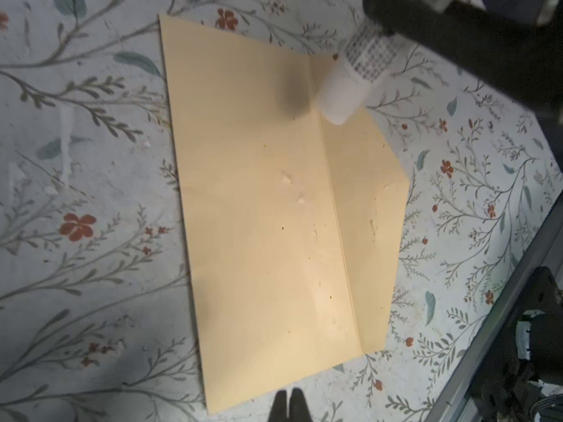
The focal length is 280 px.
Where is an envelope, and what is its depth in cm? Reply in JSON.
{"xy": [294, 186], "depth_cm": 19.3}
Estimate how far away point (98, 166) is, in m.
0.147
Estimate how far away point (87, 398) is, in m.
0.130
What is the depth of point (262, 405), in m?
0.166
